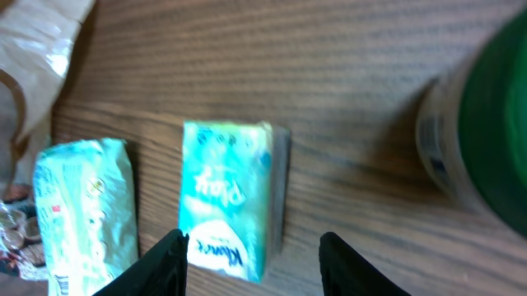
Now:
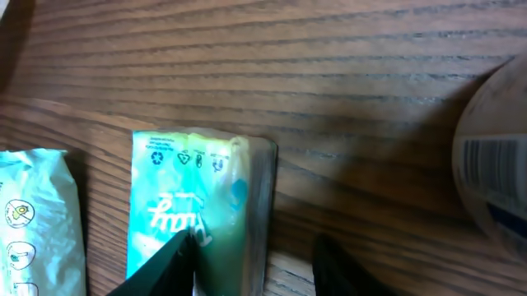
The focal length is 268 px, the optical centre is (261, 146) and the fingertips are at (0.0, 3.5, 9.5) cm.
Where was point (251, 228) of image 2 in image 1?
[273, 190]
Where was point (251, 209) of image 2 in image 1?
[274, 176]
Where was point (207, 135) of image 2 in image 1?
[240, 122]
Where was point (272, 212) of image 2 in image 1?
[287, 181]
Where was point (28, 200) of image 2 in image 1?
[101, 177]
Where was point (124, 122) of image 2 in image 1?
[170, 118]
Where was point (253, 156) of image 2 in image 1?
[275, 137]
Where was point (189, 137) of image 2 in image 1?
[226, 124]
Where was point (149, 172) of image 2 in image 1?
[196, 150]
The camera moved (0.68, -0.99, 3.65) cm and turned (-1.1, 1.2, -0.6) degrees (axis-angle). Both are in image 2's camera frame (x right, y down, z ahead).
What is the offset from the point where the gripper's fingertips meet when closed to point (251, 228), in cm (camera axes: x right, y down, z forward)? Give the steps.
Same point in image 1: (273, 190)
Lens distortion: small
With the camera's turn undone = (273, 190) rotated by (1.1, -1.2, 0.6) degrees = (267, 185)
Shift in y = 185 - 228 = -43 px
Pixels from centre = 185 - 146 = 39 px
Depth = (focal length × move down - pixels from centre × move ahead) / shift = (268 × (-0.99) - 39 × 3.65) / (-43) = (-265.32 - 142.35) / (-43) = -407.67 / (-43) = 9.5 cm
Right of the camera = (x - centre x) × depth / focal length = (251 - 261) × 9.5 / 268 = -0.4 cm
Down from the camera = (y - centre y) × depth / focal length = (228 - 146) × 9.5 / 268 = 2.9 cm
From the fingertips = (right, down, depth) - fingertips = (-0.4, 2.9, 9.5) - (0.0, 3.5, 9.5) = (-0.4, -0.6, 0.0) cm
Between the fingers? yes
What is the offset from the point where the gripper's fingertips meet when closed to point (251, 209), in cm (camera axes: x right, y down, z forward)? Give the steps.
Same point in image 1: (274, 176)
Lens distortion: small
With the camera's turn undone = (274, 176) rotated by (1.1, -1.2, 0.6) degrees = (268, 171)
Shift in y = 171 - 209 = -38 px
Pixels from centre = 171 - 146 = 25 px
Depth = (focal length × move down - pixels from centre × move ahead) / shift = (268 × (-0.99) - 25 × 3.65) / (-38) = (-265.32 - 91.25) / (-38) = -356.57 / (-38) = 9.4 cm
Right of the camera = (x - centre x) × depth / focal length = (251 - 261) × 9.4 / 268 = -0.4 cm
Down from the camera = (y - centre y) × depth / focal length = (209 - 146) × 9.4 / 268 = 2.2 cm
From the fingertips = (right, down, depth) - fingertips = (-0.4, 2.2, 9.4) - (0.0, 3.5, 9.5) = (-0.4, -1.3, -0.1) cm
Between the fingers? maybe
